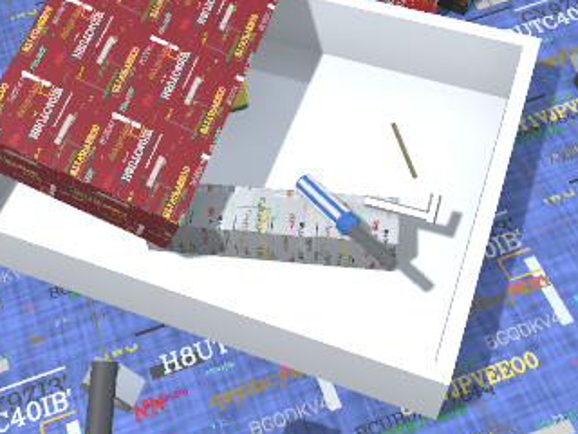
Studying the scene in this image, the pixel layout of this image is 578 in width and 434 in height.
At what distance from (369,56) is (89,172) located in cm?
30.1

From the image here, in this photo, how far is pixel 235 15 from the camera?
27.15 inches

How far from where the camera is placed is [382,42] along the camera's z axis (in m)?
0.78

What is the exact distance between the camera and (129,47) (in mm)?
655

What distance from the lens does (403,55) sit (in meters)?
0.78

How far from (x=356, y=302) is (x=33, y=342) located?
25.2cm

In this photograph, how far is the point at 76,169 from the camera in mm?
615

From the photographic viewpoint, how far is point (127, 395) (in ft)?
1.33

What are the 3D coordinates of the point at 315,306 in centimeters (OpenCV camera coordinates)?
(1.9, 6.8, 70.1)

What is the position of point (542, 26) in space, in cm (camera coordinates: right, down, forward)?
(23.1, -17.4, 83.2)

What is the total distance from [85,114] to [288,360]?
0.23 meters

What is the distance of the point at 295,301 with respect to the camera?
2.306 feet

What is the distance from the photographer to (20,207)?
748mm
